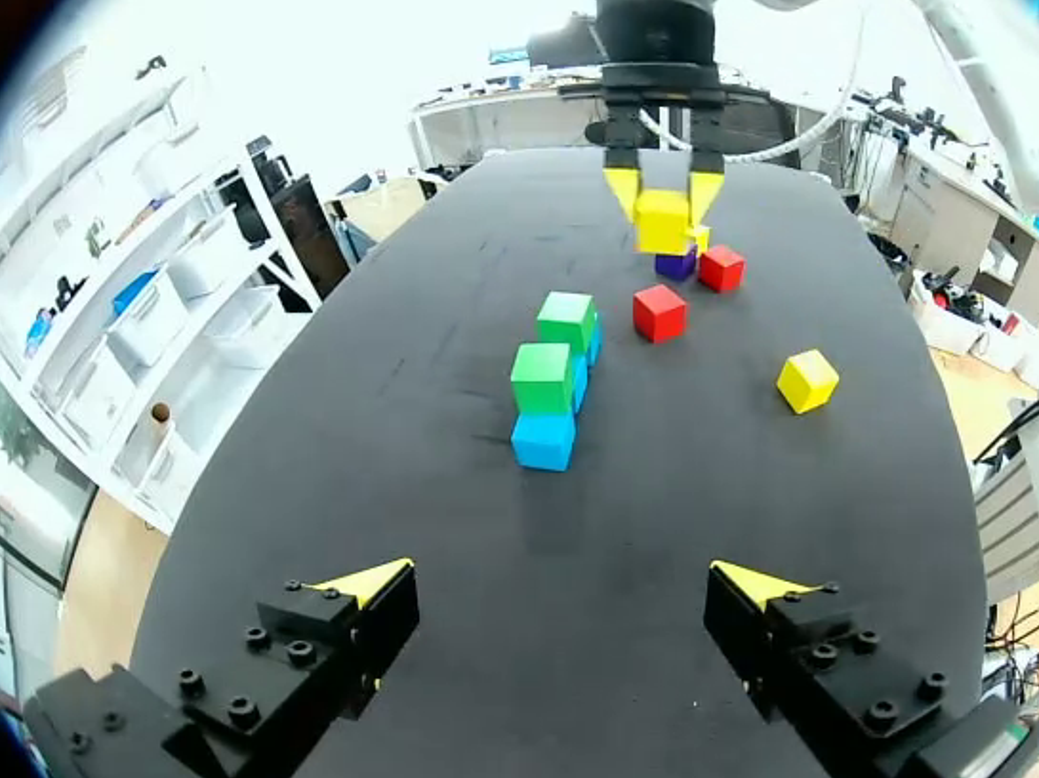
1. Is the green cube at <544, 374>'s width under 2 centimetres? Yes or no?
No.
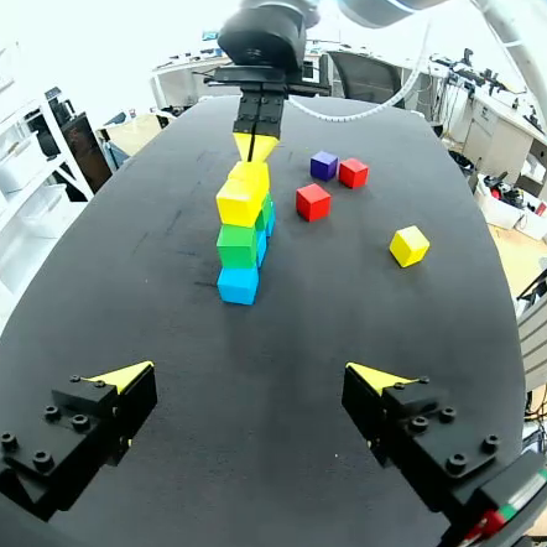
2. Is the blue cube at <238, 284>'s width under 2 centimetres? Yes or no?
No.
